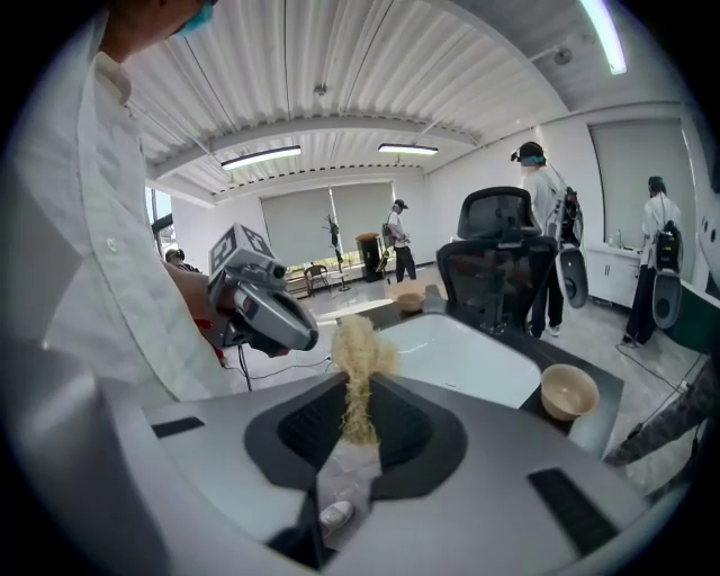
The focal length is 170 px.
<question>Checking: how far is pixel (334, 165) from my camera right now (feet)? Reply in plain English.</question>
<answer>That's 11.3 ft.</answer>
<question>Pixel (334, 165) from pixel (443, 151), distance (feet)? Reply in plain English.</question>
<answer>Straight line: 8.2 ft.</answer>
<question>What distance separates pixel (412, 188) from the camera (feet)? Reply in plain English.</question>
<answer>About 13.9 ft.</answer>
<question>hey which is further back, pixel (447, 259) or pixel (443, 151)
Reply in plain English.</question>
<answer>Pixel (443, 151), it's more distant.</answer>
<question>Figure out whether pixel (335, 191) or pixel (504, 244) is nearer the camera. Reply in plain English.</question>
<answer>Pixel (504, 244) sits closer.</answer>
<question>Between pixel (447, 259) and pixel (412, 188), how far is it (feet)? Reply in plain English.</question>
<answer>That's roughly 15.1 ft.</answer>
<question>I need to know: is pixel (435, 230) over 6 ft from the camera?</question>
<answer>yes</answer>
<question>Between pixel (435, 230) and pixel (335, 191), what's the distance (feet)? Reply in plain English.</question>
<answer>Around 9.5 ft.</answer>
